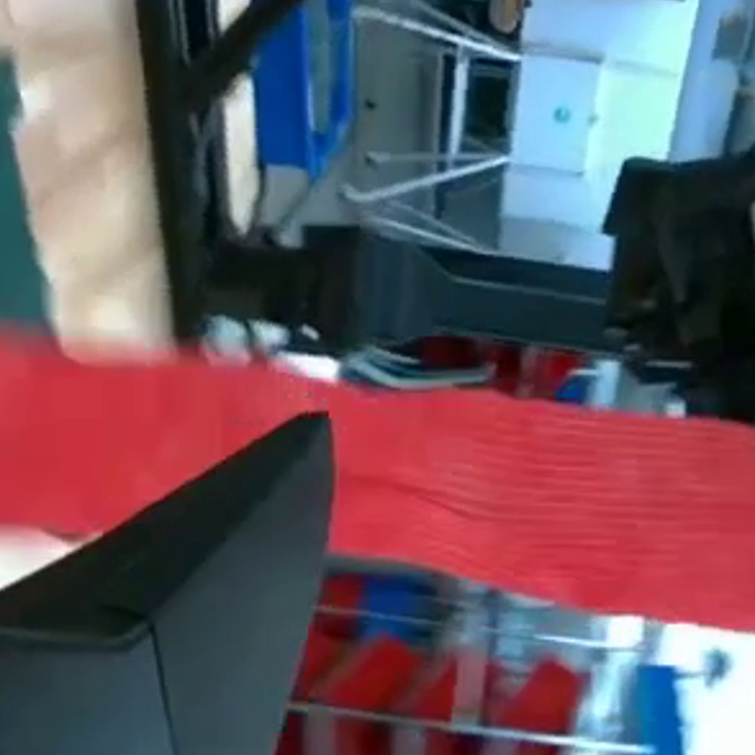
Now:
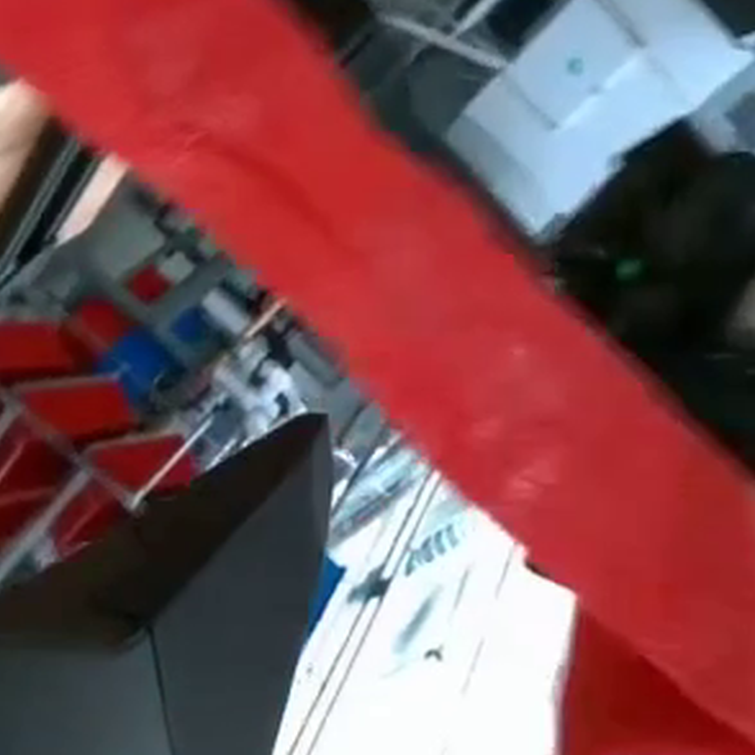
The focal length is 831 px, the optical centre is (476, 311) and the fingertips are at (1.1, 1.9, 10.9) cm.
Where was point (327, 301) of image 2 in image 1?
[425, 536]
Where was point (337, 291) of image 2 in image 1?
[427, 525]
